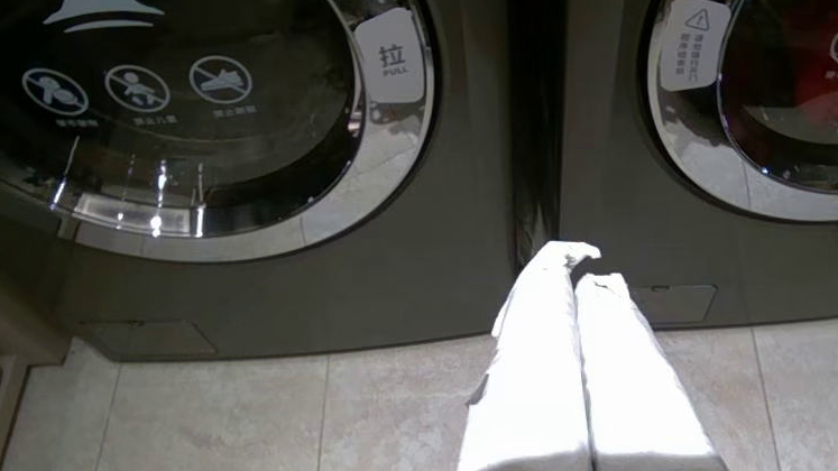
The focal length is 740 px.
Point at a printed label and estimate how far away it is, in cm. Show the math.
Pixel: (697, 24)
Edge pixels: (661, 38), (719, 51)
Size in pixels = sqrt((719 - 661)^2 + (51 - 38)^2) = 59 px
Actual size: about 5.5 cm
Depth = focal length * actual size / size in pixels = 740 * 5.5 / 59 = 69.0 cm
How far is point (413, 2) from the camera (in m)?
0.62
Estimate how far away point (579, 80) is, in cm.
71.5
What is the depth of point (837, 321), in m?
1.18
